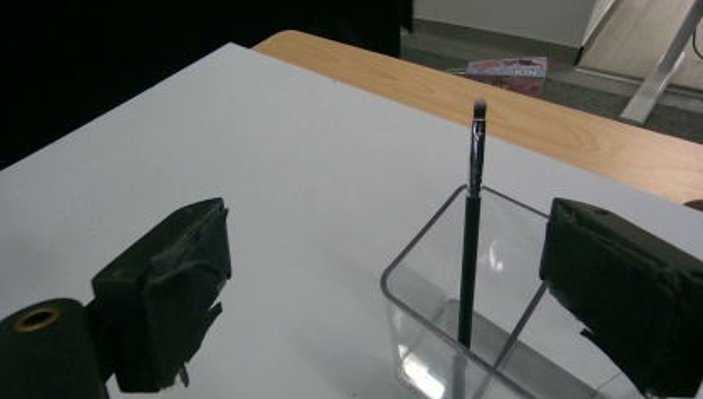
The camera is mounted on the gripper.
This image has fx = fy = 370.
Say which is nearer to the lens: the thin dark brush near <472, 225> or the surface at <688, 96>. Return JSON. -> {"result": "thin dark brush near <472, 225>"}
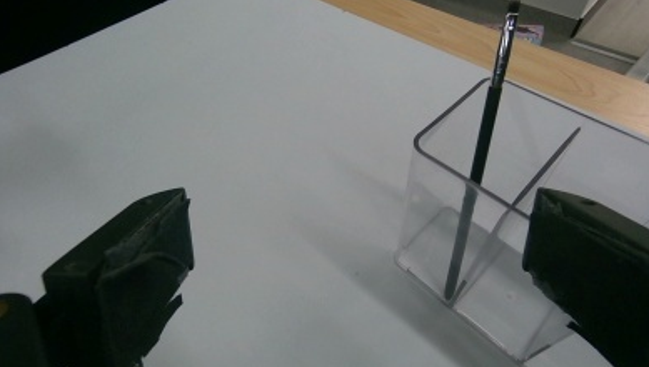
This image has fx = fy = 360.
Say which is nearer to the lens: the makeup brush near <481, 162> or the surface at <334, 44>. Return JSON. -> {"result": "makeup brush near <481, 162>"}
